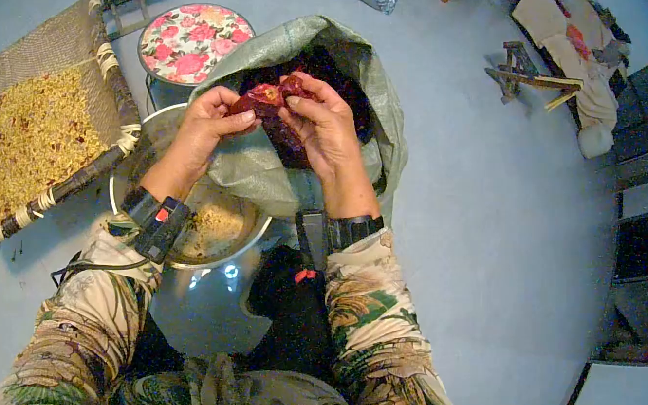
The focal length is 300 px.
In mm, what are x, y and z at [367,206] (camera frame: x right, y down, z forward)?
(50, 5, 344)

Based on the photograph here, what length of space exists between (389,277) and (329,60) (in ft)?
1.235

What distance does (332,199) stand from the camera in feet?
1.149

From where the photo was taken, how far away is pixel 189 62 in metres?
0.568

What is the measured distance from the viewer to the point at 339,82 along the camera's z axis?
1.737ft

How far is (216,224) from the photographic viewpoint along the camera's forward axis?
775mm

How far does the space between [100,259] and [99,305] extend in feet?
0.167

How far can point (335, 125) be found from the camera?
12.87 inches

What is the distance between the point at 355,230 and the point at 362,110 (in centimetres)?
31.1

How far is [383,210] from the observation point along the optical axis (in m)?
0.855

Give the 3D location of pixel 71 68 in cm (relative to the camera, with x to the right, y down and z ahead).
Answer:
(-51.2, -30.5, 41.9)

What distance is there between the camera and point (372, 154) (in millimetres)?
596

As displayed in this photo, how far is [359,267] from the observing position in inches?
13.21

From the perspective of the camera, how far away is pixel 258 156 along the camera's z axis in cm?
49.6

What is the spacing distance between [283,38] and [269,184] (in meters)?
0.237

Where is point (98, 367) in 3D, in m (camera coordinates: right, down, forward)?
(-0.197, 0.152, 0.183)
